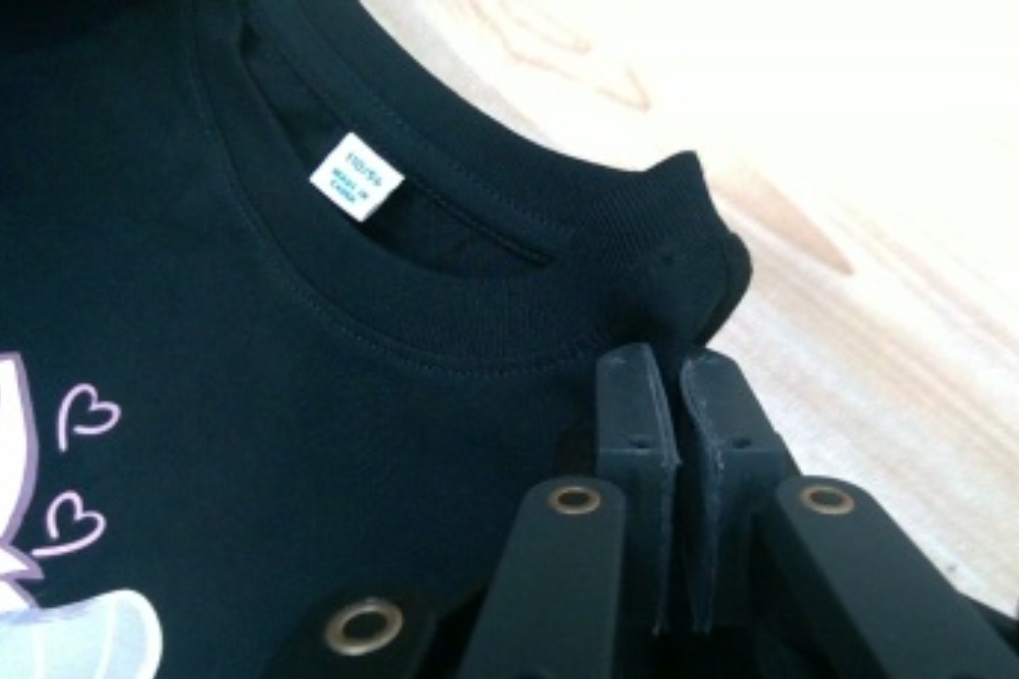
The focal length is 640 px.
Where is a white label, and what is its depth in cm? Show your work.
Location: (355, 178)
Endpoints: (329, 154), (382, 201)
Size in pixels = √((382 - 329)² + (201 - 154)²) = 71 px
Actual size ≈ 1.4 cm
Depth = focal length · actual size / size in pixels = 640 · 1.4 / 71 = 12.6 cm
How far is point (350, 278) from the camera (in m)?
0.12
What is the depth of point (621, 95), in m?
0.18
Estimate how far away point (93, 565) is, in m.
0.12
